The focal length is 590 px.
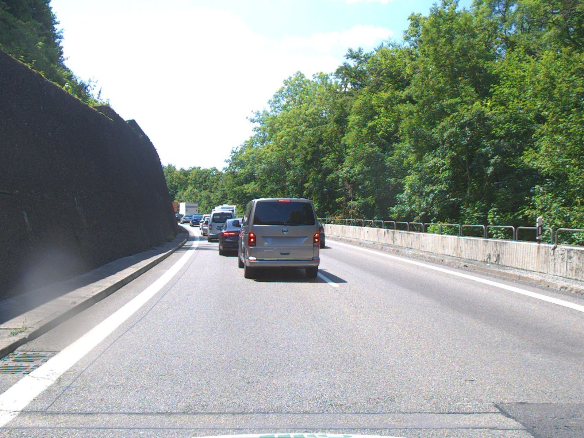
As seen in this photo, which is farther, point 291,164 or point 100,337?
point 291,164

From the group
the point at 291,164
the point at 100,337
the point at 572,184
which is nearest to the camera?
the point at 100,337

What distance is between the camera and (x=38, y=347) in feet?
22.2

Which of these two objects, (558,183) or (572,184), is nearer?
(572,184)

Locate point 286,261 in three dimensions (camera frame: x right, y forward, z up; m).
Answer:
(-0.13, 13.87, -0.96)

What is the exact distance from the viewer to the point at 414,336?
7.90m

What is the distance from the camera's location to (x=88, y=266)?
1411 cm

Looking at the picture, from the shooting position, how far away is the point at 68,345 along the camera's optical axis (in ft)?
22.2

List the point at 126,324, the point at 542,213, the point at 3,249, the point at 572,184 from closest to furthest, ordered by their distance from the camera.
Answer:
the point at 126,324 < the point at 3,249 < the point at 572,184 < the point at 542,213

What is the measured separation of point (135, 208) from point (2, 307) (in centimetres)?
1495

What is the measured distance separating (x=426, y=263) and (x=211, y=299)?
34.1 feet

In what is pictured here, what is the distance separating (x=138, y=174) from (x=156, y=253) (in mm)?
6160

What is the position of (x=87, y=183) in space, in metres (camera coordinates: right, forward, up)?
(-5.71, 16.26, 0.93)

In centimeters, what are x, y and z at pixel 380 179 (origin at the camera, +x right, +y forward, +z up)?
(662, 4429, 280)

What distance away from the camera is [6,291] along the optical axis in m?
9.06

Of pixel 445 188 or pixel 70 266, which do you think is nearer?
pixel 70 266

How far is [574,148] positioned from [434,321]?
15.5 meters

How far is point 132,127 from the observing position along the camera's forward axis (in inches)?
1308

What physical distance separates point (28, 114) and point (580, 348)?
1143 cm

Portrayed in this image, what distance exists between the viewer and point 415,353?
275 inches

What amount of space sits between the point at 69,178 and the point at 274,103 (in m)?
64.3

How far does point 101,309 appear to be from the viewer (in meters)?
9.67

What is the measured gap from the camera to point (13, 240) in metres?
9.96
